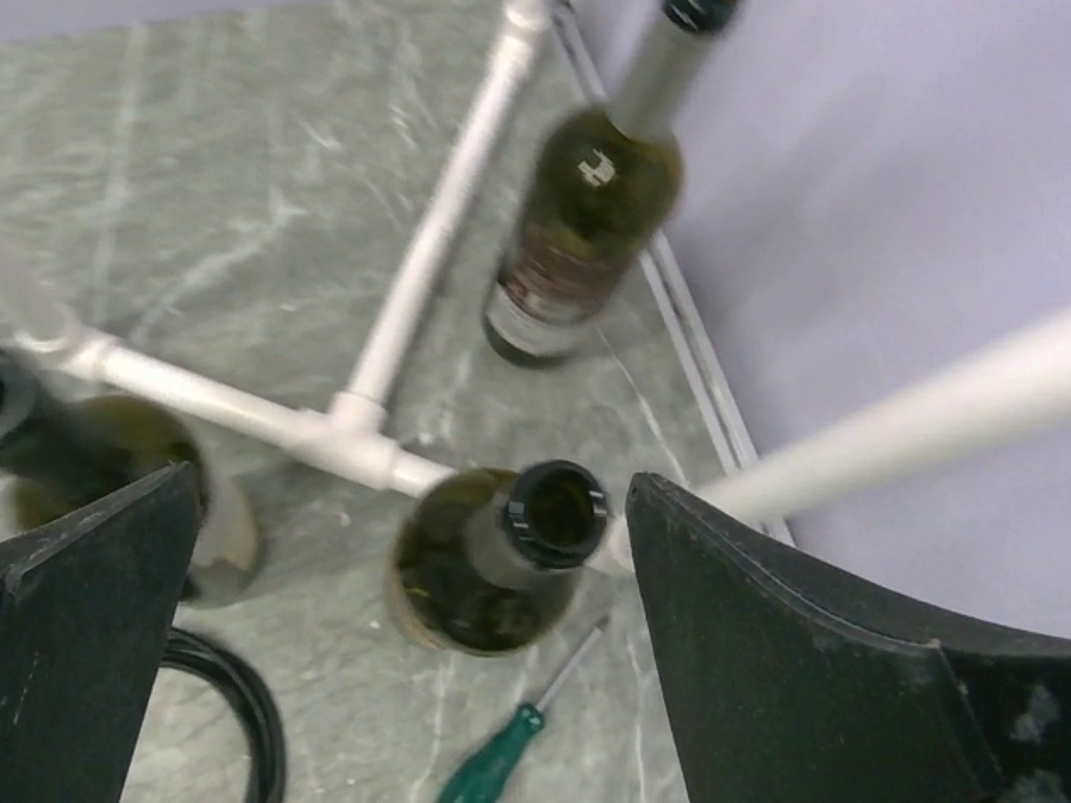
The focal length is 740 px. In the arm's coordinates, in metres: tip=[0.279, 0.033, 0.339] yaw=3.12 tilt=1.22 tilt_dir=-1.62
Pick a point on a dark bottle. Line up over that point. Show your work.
Dark bottle: at (77, 448)
Going straight down, the gripper lands at: (399, 572)
Gap right in the picture ≈ -0.097 m
Gap up in the picture ≈ 0.026 m
Picture right, in the arm's axes = (cos(yaw), sin(yaw)) = (cos(3.12), sin(3.12)) = (-1.000, 0.022)
Picture up, in the arm's axes = (-sin(yaw), cos(yaw)) = (-0.022, -1.000)
Move = gap right × picture right + gap up × picture up = -0.097 × (-1.000, 0.022) + 0.026 × (-0.022, -1.000) = (0.096, -0.028) m
New position = tip + move = (0.279, 0.033) + (0.096, -0.028) = (0.375, 0.005) m
Length of the move = √(0.096² + (-0.028)²) = 0.100 m
Lined up already (within 0.02 m)? 0.100 ≥ 0.02, so no
